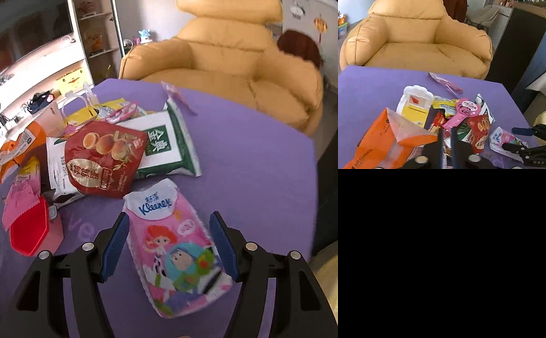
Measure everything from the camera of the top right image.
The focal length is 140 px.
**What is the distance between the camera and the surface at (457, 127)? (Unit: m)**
0.227 metres.

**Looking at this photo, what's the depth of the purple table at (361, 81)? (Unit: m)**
0.322 metres.

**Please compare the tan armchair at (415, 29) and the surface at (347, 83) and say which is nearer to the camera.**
The surface at (347, 83).

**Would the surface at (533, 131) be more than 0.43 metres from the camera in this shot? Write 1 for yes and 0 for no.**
0

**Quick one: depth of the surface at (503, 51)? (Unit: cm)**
92.6 centimetres.

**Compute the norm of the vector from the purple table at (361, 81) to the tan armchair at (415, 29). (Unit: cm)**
63.8 centimetres.

